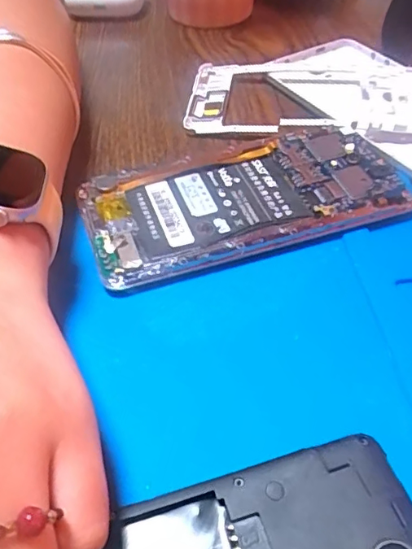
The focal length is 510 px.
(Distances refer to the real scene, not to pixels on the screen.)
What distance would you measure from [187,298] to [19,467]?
106 mm

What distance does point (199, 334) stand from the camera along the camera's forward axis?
20.6cm

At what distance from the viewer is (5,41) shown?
23.7 centimetres

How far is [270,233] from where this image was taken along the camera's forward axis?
0.216m

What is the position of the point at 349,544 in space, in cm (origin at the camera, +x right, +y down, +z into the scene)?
(3.8, 7.1, 13.2)

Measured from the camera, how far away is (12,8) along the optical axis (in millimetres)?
270

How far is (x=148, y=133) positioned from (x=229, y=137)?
44 millimetres

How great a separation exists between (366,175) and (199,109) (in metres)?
0.111

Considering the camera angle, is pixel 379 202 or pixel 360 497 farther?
pixel 379 202

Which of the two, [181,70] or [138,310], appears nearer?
[138,310]

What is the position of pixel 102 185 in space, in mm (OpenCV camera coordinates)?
(-48, -41, 237)

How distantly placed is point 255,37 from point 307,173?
0.554 feet

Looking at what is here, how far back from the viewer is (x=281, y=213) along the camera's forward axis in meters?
0.226

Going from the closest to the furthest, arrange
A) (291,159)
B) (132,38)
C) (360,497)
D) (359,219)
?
1. (360,497)
2. (359,219)
3. (291,159)
4. (132,38)

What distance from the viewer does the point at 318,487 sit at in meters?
0.142

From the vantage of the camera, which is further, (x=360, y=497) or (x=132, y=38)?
(x=132, y=38)

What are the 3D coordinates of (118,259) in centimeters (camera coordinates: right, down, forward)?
(-3.6, -0.6, 20.8)

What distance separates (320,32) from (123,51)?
5.83 inches

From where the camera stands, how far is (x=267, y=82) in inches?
12.47

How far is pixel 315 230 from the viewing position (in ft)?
0.719

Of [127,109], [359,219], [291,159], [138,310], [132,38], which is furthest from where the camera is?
[132,38]

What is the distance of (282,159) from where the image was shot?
246 millimetres

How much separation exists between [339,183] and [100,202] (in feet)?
0.355
